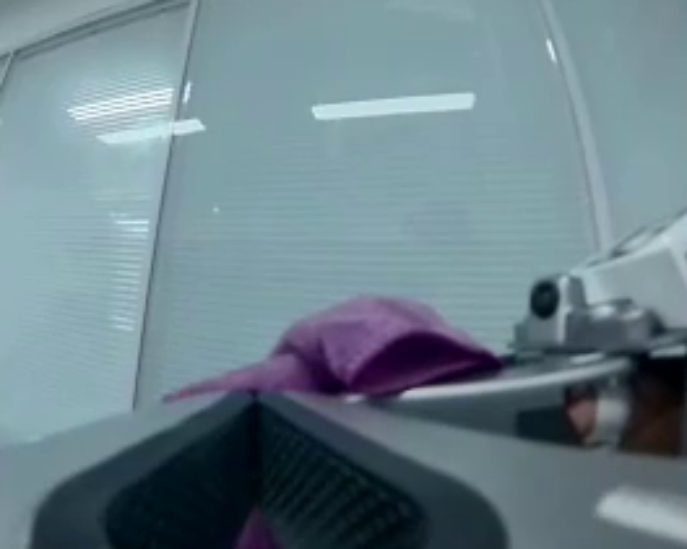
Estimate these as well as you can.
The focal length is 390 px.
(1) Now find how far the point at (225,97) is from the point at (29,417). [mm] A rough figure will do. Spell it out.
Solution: one thousand two hundred forty-seven millimetres
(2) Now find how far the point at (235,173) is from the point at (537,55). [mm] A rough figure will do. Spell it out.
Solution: nine hundred four millimetres
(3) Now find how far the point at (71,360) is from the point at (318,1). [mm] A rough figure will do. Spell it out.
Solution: one thousand four hundred eleven millimetres
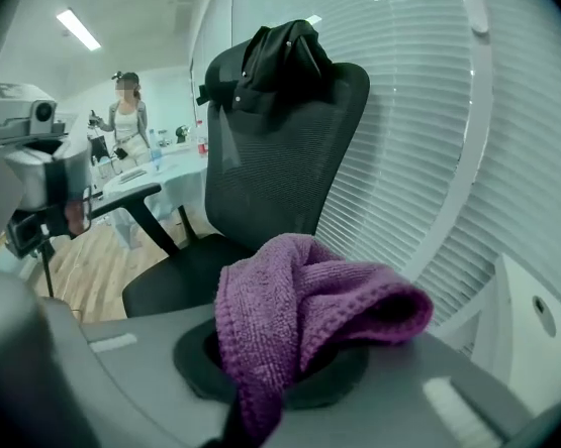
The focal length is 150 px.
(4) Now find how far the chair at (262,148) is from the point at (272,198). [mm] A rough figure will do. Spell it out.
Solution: one hundred thirty-nine millimetres
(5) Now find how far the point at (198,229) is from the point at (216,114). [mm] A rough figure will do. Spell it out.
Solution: one thousand one hundred fifty-four millimetres
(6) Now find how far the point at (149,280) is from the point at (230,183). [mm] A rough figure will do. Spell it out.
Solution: four hundred forty-two millimetres
